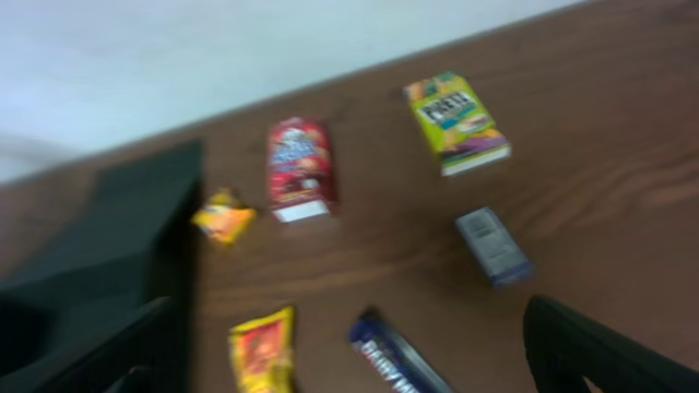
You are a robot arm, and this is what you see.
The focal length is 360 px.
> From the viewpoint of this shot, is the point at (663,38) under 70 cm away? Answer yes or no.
Yes.
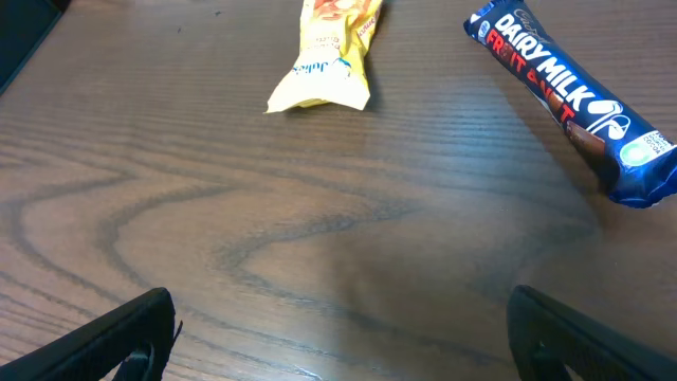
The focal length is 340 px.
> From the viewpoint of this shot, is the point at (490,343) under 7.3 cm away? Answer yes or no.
No.
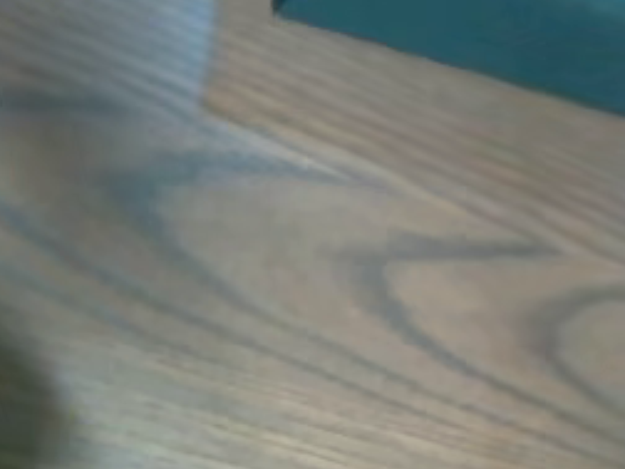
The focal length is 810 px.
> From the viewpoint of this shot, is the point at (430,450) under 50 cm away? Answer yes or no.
Yes.
